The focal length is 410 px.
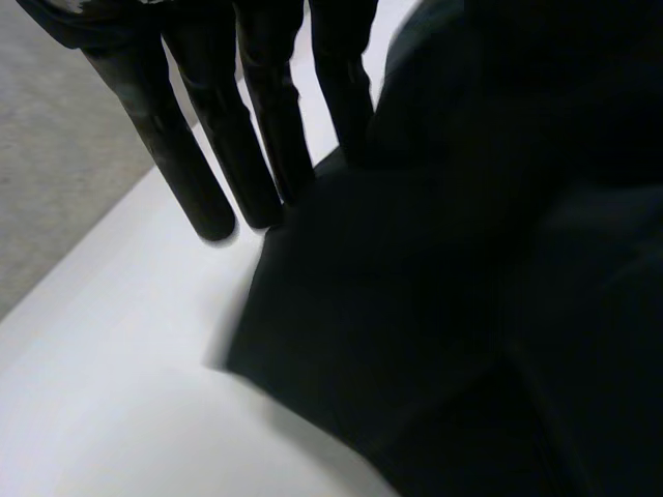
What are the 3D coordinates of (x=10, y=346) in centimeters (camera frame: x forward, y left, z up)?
(39.0, 31.1, -9.1)

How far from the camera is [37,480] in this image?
238 mm

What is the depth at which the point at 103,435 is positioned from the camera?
23.9 cm

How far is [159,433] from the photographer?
0.729 ft

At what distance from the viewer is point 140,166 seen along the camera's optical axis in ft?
1.78

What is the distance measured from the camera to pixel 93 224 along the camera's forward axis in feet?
1.69

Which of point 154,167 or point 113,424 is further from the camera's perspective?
point 154,167

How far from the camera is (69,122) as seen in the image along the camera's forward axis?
0.48 metres

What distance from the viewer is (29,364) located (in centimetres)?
34.3

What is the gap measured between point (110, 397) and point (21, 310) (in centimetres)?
26.7

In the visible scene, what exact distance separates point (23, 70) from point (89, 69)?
6.7cm

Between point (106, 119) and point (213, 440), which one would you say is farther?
point (106, 119)

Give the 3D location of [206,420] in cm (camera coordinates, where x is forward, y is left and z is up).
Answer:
(21.5, 6.7, -9.0)

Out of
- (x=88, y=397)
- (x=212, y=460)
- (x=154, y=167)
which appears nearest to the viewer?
(x=212, y=460)

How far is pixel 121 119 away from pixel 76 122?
0.05 m

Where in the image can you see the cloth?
[466,260]

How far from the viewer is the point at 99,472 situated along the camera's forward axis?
8.73 inches

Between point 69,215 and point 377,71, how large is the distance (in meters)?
0.41
